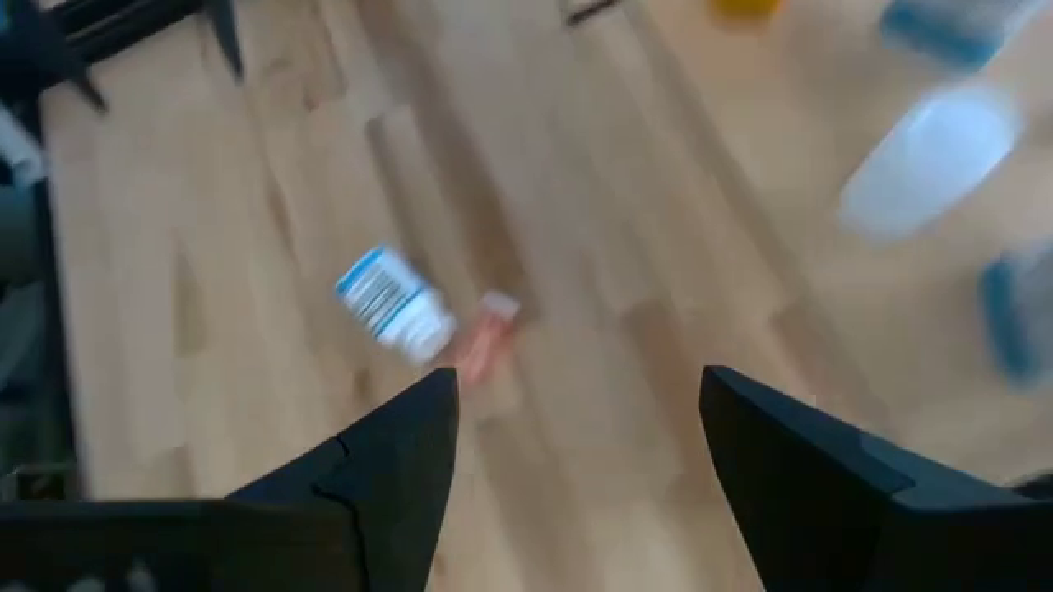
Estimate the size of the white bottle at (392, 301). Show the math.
Real span ≈ 8.9 cm
Opposite edges: (355, 264), (440, 349)
Span in pixels = √((440 - 355)² + (349 - 264)²) = 120 px
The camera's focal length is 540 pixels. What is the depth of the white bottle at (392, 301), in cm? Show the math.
Distance = focal length · real span / span in pixels = 540 · 8.9 / 120 = 40.0 cm
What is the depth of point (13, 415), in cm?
43.7
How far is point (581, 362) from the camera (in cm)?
38.6
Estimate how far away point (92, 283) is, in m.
0.484
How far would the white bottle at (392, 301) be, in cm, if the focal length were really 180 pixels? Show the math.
Distance = focal length · real span / span in pixels = 180 · 8.9 / 120 = 13.3 cm
